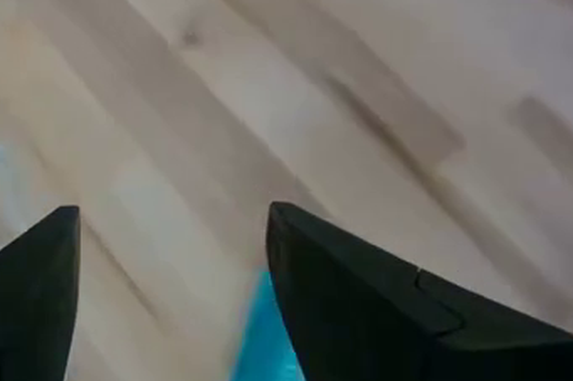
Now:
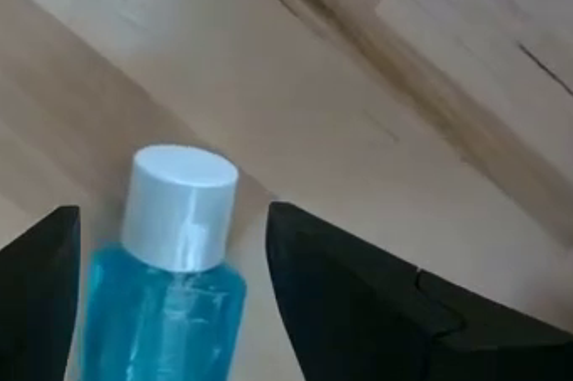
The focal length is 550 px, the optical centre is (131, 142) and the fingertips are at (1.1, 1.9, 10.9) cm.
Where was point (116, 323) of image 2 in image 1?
[267, 331]
